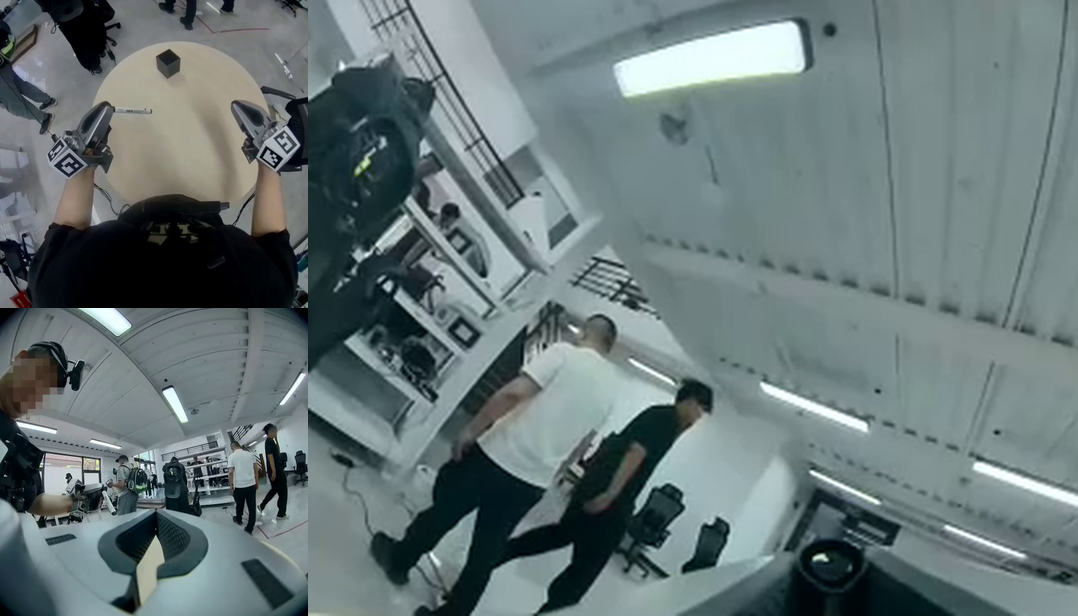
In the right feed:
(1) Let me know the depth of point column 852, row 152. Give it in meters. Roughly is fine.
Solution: Estimated at 1.8 m.
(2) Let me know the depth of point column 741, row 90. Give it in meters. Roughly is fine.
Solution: Estimated at 2.0 m.
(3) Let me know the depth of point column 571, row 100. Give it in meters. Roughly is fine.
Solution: Estimated at 3.0 m.
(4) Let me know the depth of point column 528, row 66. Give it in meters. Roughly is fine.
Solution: Estimated at 2.9 m.
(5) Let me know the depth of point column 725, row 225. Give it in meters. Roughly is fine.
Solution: Estimated at 3.0 m.
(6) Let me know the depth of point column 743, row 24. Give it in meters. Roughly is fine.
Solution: Estimated at 1.7 m.
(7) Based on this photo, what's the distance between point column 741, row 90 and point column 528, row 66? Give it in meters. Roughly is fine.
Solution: About 1.9 m apart.
